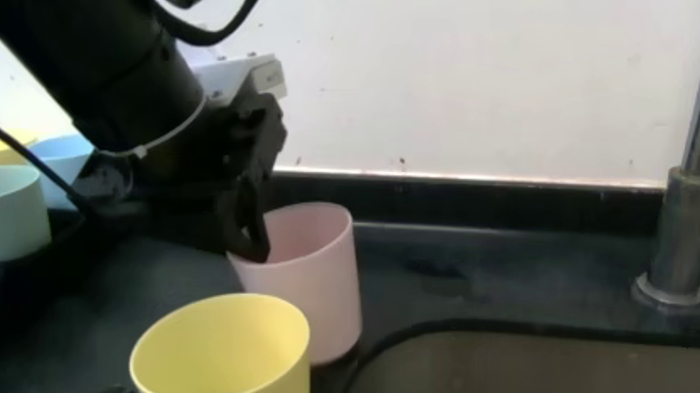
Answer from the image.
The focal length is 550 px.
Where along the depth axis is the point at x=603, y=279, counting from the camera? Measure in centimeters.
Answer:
Approximately 42.1 centimeters.
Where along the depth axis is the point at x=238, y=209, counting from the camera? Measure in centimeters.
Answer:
Approximately 28.0 centimeters.
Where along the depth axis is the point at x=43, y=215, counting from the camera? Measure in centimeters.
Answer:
Approximately 45.9 centimeters.
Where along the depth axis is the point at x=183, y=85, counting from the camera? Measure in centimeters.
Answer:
Approximately 26.2 centimeters.
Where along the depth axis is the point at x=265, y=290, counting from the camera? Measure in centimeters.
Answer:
Approximately 31.3 centimeters.
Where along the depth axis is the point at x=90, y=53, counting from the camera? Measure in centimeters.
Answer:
Approximately 22.8 centimeters.
